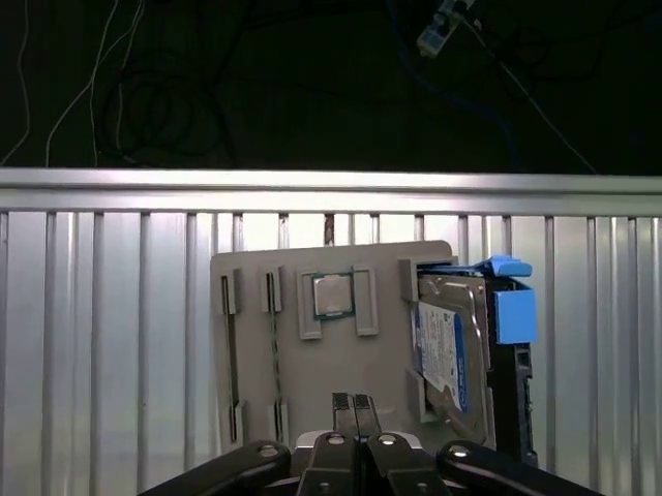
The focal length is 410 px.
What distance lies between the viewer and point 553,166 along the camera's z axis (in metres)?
1.23

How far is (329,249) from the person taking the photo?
351mm

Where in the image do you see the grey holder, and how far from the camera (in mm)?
(382, 279), 351 mm

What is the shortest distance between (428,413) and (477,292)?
0.14 metres

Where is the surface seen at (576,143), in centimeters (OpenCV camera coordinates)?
(74.9, -33.7, 123.5)

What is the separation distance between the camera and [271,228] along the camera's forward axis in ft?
1.17

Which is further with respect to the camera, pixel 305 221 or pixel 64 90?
pixel 64 90

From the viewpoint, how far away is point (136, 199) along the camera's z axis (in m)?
0.35

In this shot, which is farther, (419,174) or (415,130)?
(415,130)

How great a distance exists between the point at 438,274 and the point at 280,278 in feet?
0.42

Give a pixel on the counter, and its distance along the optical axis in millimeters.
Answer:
(103, 310), 348 millimeters

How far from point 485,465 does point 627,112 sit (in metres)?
1.52

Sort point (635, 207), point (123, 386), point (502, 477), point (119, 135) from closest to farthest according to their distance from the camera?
1. point (502, 477)
2. point (123, 386)
3. point (635, 207)
4. point (119, 135)

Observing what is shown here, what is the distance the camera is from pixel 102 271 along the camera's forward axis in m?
0.35

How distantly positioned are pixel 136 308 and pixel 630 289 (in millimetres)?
442

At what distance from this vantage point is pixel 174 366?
35.0cm

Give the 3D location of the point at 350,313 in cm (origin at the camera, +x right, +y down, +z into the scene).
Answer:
(1.6, 5.1, 34.6)

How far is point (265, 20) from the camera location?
118.0cm

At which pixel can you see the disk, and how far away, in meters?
[450,357], 0.255 meters

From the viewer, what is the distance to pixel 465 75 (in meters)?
1.21
